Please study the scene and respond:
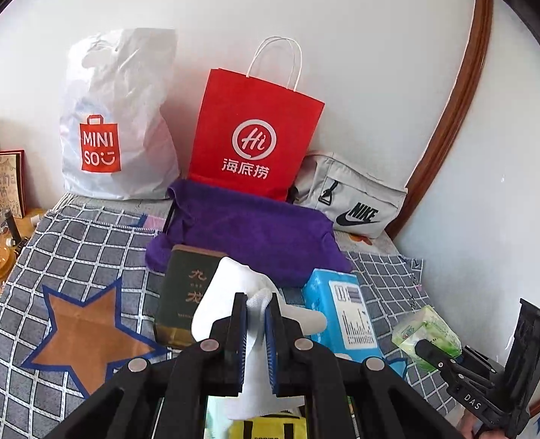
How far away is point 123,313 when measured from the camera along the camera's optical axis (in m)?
0.235

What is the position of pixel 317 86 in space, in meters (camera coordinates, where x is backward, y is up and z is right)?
(-0.494, 0.327, 0.119)

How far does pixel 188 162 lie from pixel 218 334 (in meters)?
0.514

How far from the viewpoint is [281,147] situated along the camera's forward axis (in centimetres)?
45.3

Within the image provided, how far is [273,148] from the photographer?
45.1 centimetres

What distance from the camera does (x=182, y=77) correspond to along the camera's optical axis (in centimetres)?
41.7

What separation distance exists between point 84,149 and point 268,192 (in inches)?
15.19

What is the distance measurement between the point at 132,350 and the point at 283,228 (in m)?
0.372

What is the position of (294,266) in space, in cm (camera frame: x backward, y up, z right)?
(-41.6, -8.6, 4.5)

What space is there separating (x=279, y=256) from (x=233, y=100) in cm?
29.9

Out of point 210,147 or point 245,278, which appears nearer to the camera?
point 245,278

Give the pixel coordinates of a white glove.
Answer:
(228,300)

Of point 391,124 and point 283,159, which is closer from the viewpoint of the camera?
point 283,159

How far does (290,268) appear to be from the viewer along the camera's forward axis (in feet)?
1.340

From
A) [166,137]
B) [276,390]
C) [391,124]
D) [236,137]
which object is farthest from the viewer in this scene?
[391,124]

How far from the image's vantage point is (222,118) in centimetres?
39.7

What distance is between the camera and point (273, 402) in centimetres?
8.1

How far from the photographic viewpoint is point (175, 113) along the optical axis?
1.508ft
